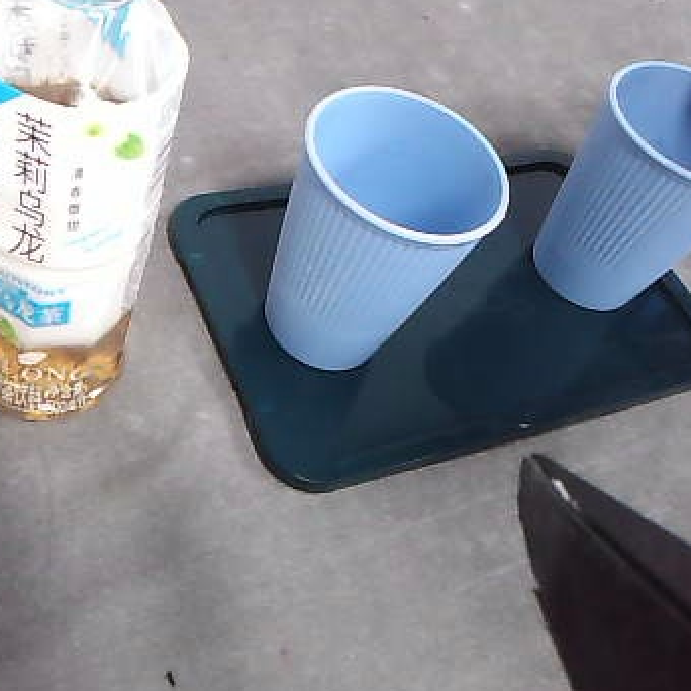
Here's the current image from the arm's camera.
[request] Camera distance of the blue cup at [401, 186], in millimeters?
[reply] Approximately 398 millimeters.
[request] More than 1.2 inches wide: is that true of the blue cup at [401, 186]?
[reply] Yes
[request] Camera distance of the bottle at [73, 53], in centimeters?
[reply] Looks like 24.0 centimeters.
